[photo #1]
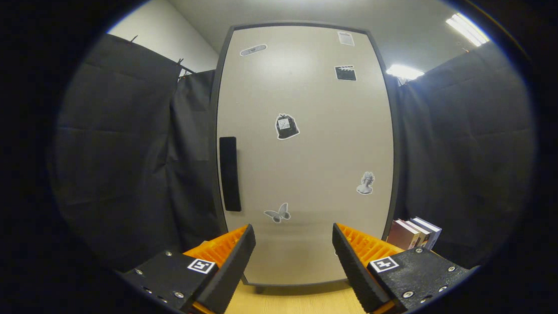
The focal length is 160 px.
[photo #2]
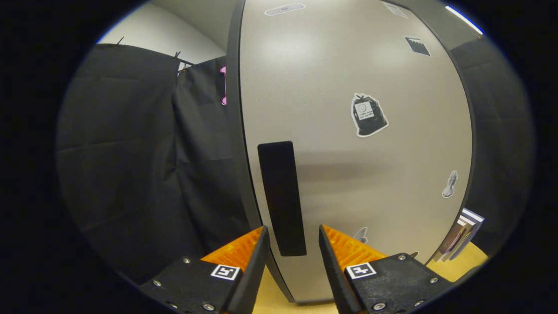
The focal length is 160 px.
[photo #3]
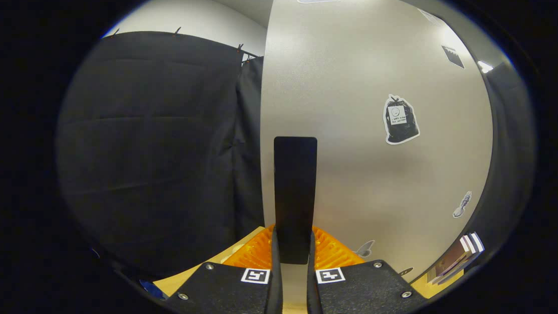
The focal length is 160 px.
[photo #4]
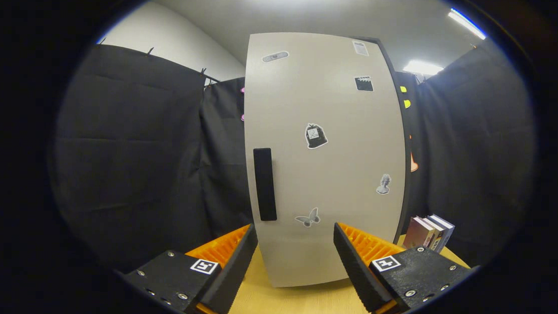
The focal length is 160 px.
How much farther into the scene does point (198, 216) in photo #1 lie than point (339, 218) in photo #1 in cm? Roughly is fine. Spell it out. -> Seventy-one centimetres
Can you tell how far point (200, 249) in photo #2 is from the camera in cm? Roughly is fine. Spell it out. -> Eighty-nine centimetres
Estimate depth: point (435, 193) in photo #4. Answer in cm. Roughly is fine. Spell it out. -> Sixty-nine centimetres
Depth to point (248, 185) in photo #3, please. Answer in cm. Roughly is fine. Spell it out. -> One hundred thirteen centimetres
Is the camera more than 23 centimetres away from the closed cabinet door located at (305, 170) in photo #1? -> Yes
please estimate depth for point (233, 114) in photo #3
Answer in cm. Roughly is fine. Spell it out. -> One hundred twenty centimetres
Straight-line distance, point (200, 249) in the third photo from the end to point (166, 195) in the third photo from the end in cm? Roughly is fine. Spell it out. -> Forty-nine centimetres
